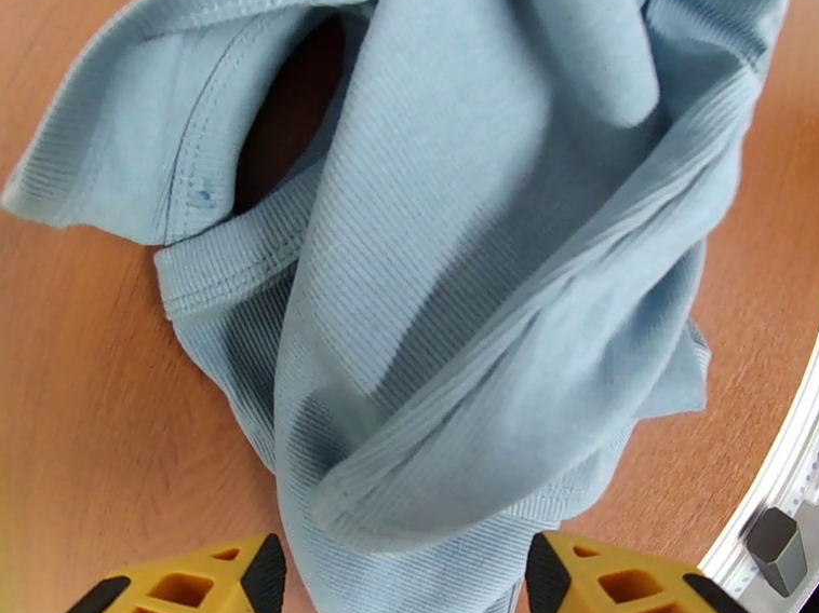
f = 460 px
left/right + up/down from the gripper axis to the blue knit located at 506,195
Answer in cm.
2.0 right; 6.4 up
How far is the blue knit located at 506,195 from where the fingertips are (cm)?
8.2
